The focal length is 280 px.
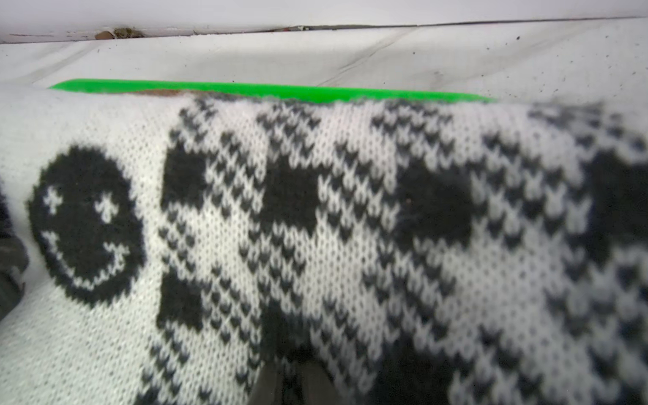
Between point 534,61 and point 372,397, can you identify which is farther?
point 534,61

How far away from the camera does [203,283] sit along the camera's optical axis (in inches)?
3.89

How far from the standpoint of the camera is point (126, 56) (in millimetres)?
328

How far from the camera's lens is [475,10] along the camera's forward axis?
273 mm

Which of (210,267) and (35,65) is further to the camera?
(35,65)

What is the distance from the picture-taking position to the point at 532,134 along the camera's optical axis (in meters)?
0.081

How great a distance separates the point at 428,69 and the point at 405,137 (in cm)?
20.9

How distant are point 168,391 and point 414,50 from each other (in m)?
0.297

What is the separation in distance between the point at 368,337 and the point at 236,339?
46mm

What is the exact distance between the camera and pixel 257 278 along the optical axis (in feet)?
0.314

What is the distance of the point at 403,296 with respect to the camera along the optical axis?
0.087m

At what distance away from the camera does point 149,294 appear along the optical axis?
101 mm

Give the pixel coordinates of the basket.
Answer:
(262,88)

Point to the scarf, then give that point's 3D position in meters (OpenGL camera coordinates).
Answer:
[328,231], at (0.001, -0.009, -0.092)

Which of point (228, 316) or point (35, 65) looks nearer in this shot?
point (228, 316)

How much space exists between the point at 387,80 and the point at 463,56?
0.064 m

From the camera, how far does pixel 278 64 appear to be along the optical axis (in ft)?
0.967

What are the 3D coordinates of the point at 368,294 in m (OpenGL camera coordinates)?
(0.013, -0.027, -0.089)

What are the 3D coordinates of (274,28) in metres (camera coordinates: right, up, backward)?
(-0.055, 0.174, -0.309)
